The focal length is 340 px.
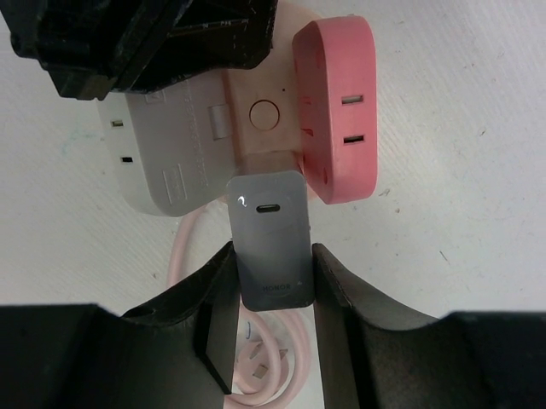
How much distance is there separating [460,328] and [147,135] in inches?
4.74

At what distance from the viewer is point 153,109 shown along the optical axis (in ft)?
0.410

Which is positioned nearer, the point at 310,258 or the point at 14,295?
the point at 310,258

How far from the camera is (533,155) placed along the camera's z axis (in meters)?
0.200

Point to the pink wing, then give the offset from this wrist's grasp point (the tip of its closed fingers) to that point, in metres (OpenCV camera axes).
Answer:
[337, 111], offset (0.020, -0.050, -0.040)

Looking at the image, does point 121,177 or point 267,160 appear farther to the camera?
point 267,160

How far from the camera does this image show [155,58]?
0.344 ft

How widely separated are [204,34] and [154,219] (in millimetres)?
131

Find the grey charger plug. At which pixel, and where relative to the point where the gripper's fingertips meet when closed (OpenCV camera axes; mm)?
[271, 230], offset (-2, -10, -28)

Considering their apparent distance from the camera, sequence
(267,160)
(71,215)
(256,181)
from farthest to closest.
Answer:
(71,215)
(267,160)
(256,181)

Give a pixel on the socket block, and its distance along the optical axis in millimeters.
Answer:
(256, 111), 185 millimeters

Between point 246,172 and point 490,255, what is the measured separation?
0.625 ft

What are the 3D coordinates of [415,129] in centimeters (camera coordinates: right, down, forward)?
(7.9, -4.6, 19.4)

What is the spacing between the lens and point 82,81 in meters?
0.072

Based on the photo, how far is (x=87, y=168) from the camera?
200mm

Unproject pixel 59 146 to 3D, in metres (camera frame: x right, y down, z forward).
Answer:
(-0.130, -0.037, 0.196)

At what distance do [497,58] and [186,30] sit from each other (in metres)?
0.170

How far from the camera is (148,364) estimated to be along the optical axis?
0.051m

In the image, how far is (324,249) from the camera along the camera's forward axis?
13.3cm

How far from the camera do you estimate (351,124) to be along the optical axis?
111 millimetres
